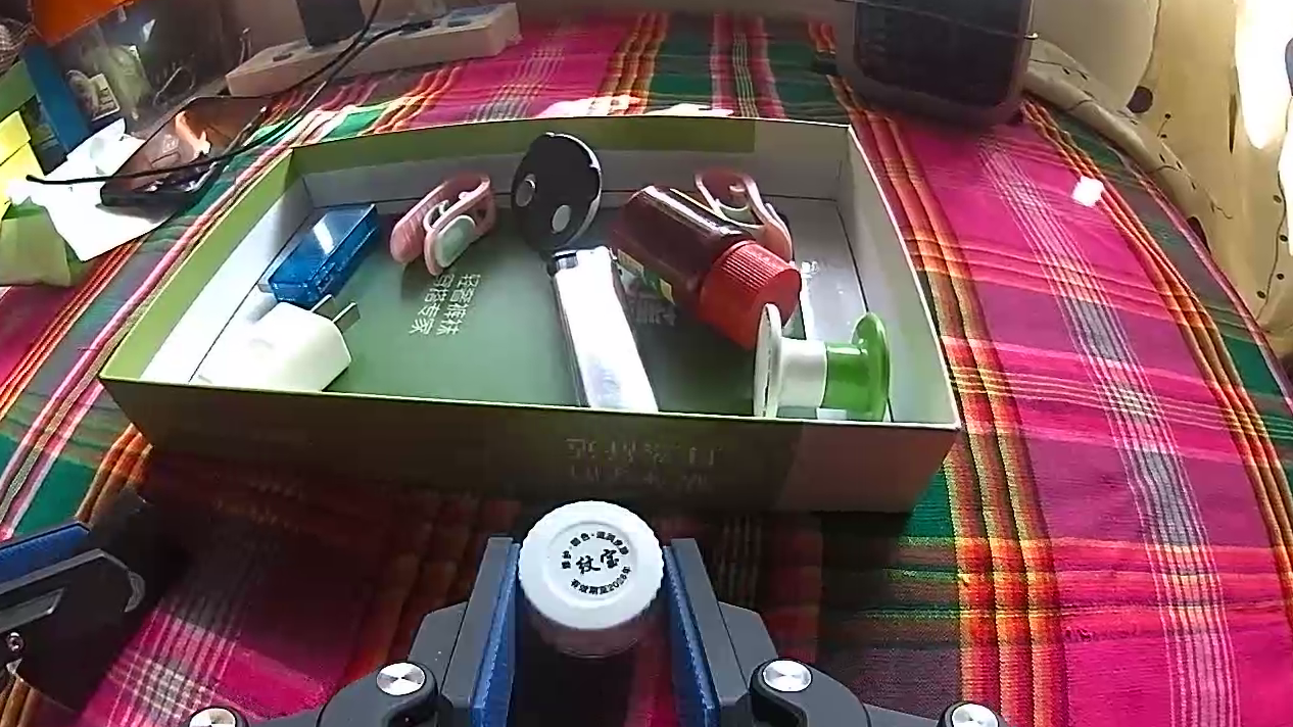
Tell me which of the green box at <545, 445> and the white round cap at <590, 565> is more distant from the lens.
A: the green box
B: the white round cap
A: the green box
In the real world, how wide is the white round cap at <590, 565>?
A: 0.037 m
B: 0.025 m
B: 0.025 m
I need the actual distance from the white round cap at <590, 565> to the green box at <545, 445>, not the on-screen one.
A: 0.037 m
B: 0.022 m
A: 0.037 m
